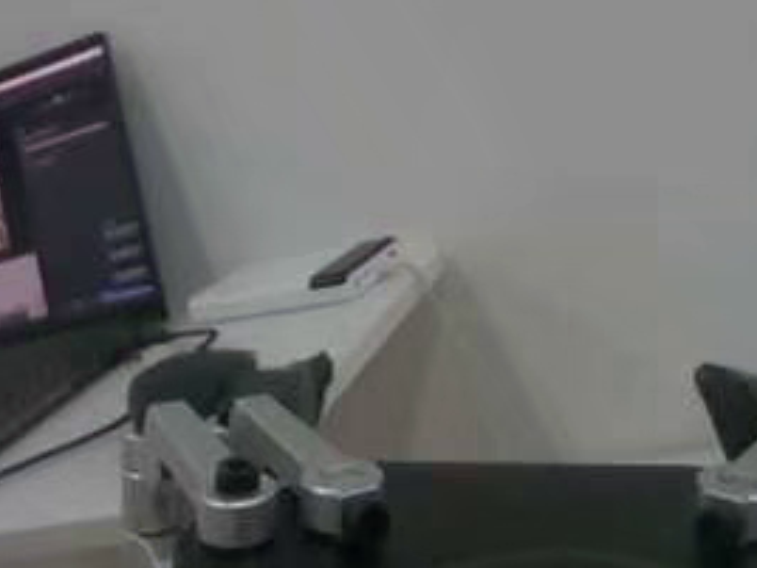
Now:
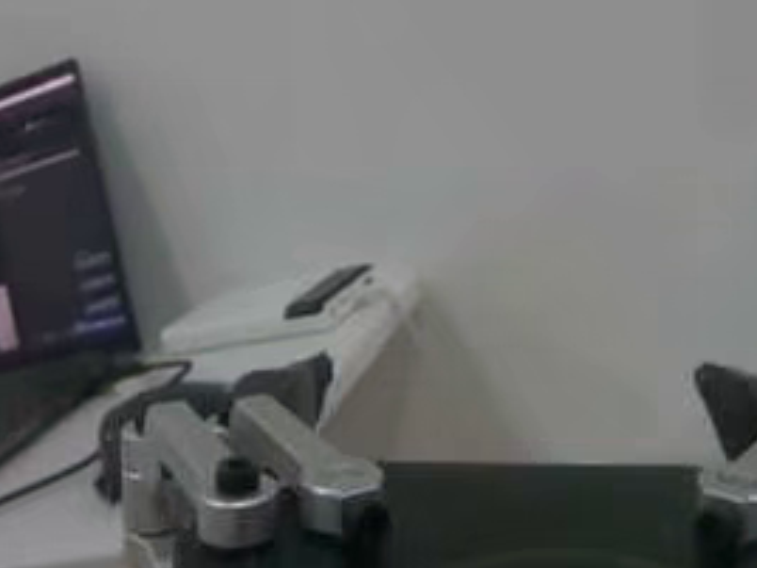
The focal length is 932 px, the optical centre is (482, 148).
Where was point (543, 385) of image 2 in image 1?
[564, 359]
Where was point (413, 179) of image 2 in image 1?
[437, 153]
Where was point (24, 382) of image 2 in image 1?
[53, 348]
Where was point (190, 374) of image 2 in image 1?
[216, 342]
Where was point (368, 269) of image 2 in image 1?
[392, 242]
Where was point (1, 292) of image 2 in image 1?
[31, 260]
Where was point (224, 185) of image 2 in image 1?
[250, 157]
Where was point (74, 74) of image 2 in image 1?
[103, 47]
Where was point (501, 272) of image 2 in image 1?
[523, 246]
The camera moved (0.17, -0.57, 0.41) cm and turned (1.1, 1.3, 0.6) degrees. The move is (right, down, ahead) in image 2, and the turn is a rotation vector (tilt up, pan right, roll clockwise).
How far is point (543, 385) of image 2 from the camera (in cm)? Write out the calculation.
Same point in image 1: (564, 359)
Lens distortion: small
With the camera's turn undone = (564, 359) rotated by (-1.1, -1.3, -0.6) degrees = (545, 377)
Disparity in y = 377 - 385 = -8 px, too small to triangulate
Estimated depth ≈ 73.8 cm
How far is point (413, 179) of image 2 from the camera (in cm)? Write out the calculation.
Same point in image 1: (437, 153)
Lens distortion: small
With the camera's turn undone = (437, 153) rotated by (-1.1, -1.3, -0.6) degrees = (416, 171)
Disparity in y = 171 - 179 = -8 px, too small to triangulate
Estimated depth ≈ 73.2 cm
